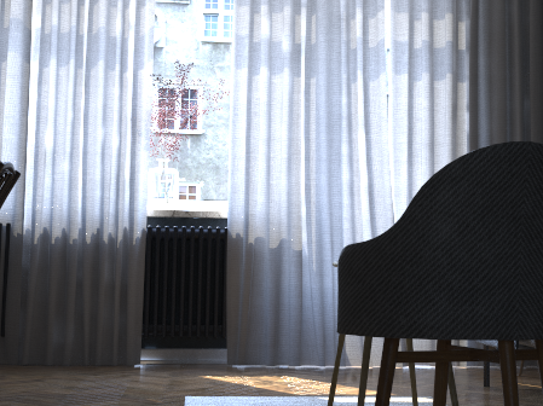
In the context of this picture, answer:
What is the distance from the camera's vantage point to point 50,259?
18.9 ft

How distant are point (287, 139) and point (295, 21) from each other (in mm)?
662

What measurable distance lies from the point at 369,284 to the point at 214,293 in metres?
3.37

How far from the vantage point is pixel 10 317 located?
575 cm

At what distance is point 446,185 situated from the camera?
2444 mm

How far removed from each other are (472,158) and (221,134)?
12.9 ft

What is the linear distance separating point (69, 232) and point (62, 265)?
180 mm

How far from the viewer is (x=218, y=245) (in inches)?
231

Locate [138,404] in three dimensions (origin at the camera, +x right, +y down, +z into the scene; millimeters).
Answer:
(-499, 758, 4132)

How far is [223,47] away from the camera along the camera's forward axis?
6.31 m

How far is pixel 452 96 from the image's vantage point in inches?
236

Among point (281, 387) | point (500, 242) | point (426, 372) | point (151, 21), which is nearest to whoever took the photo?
point (500, 242)

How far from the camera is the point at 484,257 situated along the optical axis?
2443 millimetres

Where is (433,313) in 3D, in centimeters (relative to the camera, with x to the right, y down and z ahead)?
(37, 25, 246)

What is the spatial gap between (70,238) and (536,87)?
2706mm

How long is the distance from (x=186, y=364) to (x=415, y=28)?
2246mm

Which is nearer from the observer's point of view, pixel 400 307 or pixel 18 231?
pixel 400 307

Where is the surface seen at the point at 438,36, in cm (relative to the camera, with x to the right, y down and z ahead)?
(94, -94, 597)

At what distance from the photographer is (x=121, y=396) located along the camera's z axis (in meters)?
4.36

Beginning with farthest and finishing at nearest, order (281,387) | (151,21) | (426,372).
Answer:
(151,21) > (426,372) > (281,387)

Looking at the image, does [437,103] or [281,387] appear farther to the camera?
[437,103]

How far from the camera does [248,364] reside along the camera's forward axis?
583 cm
